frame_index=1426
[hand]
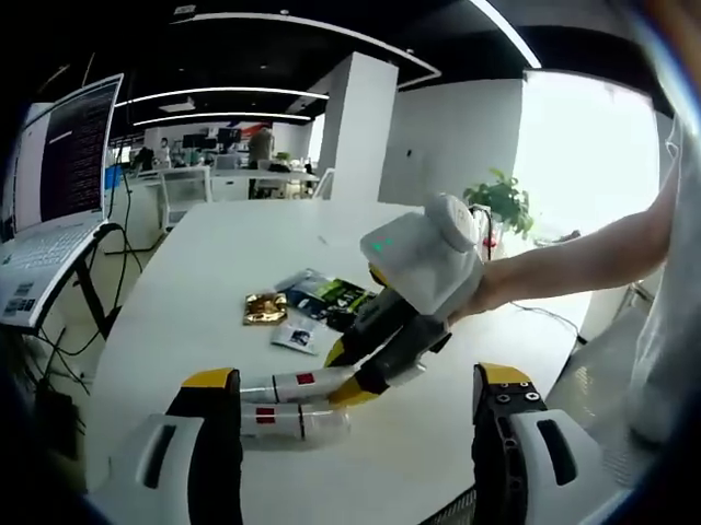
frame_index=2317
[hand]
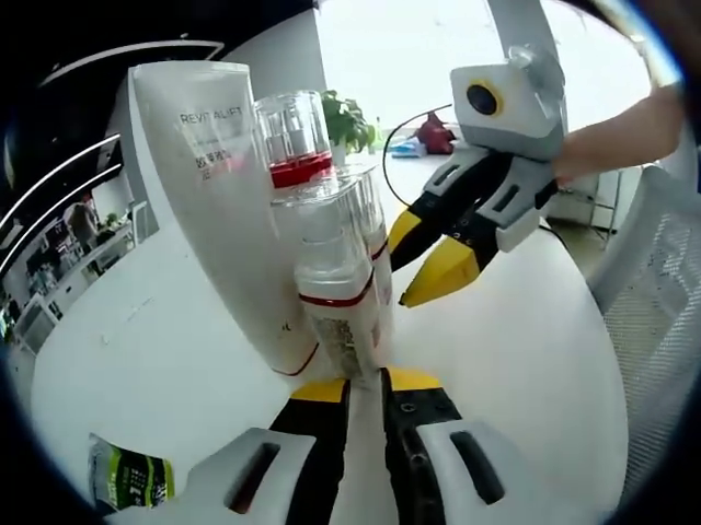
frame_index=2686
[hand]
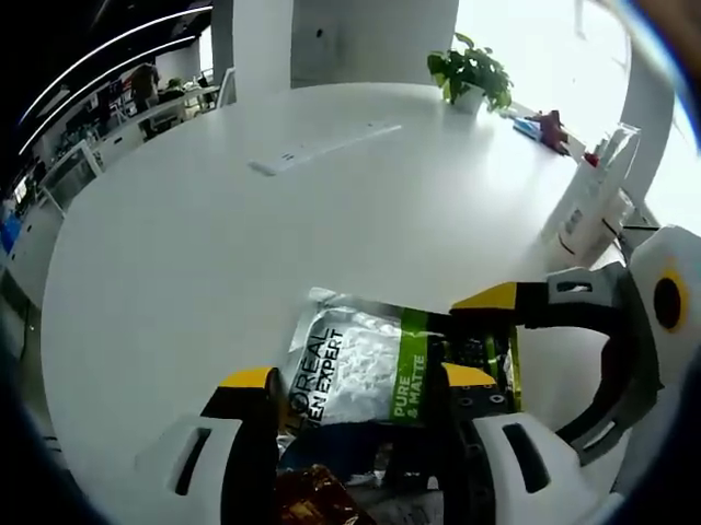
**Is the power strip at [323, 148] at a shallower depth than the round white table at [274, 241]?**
no

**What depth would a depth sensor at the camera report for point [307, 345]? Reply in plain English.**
Along the camera's viewing axis, point [307, 345] is 128mm out.

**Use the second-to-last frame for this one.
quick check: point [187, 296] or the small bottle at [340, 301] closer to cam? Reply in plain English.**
Of the small bottle at [340, 301] and point [187, 296], the one nearer the lens is the small bottle at [340, 301].

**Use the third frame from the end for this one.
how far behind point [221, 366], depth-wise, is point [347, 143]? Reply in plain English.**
The front-to-back separation from point [221, 366] back to point [347, 143] is 2445mm.

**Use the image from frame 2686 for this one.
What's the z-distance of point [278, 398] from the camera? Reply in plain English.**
The depth of point [278, 398] is 96mm.

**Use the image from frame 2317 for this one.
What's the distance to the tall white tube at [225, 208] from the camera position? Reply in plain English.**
In camera coordinates, the tall white tube at [225, 208] has a depth of 70mm.

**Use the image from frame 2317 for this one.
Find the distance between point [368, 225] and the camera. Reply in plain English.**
The range from the camera to point [368, 225] is 91mm.

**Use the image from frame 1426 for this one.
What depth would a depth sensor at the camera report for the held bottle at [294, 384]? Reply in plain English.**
The range from the camera to the held bottle at [294, 384] is 185mm.

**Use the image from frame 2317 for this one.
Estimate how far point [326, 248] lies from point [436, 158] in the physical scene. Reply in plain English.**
The distance of point [436, 158] from point [326, 248] is about 952mm.

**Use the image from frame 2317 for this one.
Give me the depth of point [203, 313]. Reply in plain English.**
Along the camera's viewing axis, point [203, 313] is 218mm out.

